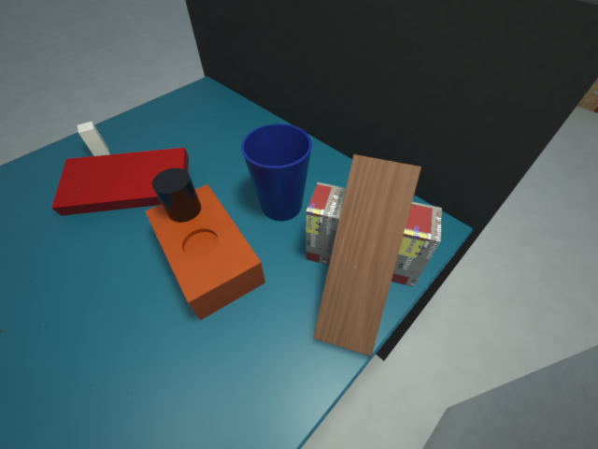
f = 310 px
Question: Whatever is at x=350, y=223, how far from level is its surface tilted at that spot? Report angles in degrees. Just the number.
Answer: 47

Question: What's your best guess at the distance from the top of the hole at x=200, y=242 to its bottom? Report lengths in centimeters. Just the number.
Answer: 0.7

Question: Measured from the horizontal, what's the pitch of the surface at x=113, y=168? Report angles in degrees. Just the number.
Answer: 9

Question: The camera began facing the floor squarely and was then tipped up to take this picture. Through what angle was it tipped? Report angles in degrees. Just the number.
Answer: 38

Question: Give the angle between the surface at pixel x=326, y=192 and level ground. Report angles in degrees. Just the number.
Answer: 0

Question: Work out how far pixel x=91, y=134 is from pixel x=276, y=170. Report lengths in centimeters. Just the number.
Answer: 34.8

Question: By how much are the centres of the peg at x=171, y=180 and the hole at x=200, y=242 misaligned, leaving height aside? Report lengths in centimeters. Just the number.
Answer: 5.9

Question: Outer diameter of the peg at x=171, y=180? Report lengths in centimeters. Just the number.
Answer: 4.2

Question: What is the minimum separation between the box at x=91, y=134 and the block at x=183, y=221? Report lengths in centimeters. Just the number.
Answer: 21.2

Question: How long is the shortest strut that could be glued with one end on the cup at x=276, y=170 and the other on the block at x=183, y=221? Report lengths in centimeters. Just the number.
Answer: 4.7

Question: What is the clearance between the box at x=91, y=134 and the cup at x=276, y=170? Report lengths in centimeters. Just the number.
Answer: 28.3

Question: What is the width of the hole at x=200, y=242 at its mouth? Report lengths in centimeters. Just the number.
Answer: 4.1

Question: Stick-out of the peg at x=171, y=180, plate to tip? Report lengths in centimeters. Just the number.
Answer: 5.0

